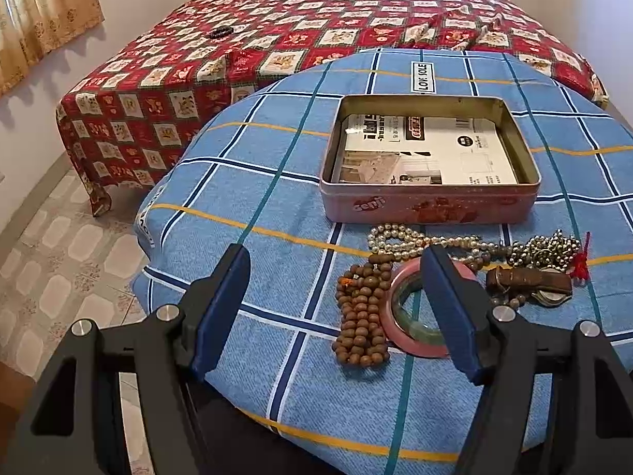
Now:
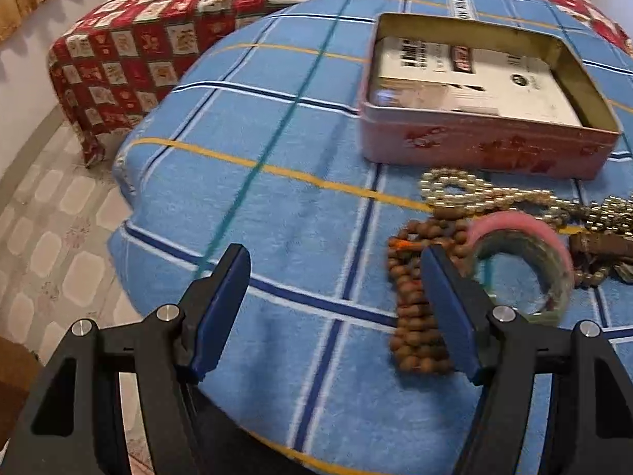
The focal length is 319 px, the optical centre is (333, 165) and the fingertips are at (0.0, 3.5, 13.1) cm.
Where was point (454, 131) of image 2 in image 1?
[390, 198]
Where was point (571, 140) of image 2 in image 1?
[490, 196]
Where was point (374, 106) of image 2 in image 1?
[328, 183]
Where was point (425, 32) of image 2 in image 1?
[383, 108]
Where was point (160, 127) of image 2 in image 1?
[173, 195]
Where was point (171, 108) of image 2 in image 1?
[180, 179]
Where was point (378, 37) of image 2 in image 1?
[342, 117]
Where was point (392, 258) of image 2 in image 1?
[340, 291]
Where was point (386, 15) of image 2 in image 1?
[349, 97]
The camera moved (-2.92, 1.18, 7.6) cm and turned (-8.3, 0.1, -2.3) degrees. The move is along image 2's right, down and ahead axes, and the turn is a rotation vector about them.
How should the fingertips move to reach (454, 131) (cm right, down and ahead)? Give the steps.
Match in image 1: (390, 198)
Lens distortion: too large to triangulate
Estimated depth ≈ 18.7 cm
Right of the camera ≈ 7.5 cm
Down from the camera ≈ -2.1 cm
Offset = (right, down, depth) - fingertips = (7.5, -2.1, 18.7) - (0.0, 3.5, 13.1) = (7.5, -5.6, 5.6) cm
If I closed now, would that point be between the fingertips? no
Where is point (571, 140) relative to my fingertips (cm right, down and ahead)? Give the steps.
Match in image 1: (490, 196)
Lens distortion: too large to triangulate
Estimated depth ≈ 17.0 cm
Right of the camera ≈ 16.0 cm
Down from the camera ≈ -1.7 cm
Offset = (right, down, depth) - fingertips = (16.0, -1.7, 17.0) - (0.0, 3.5, 13.1) = (16.0, -5.2, 3.9) cm
If I closed now, would that point be between the fingertips? no
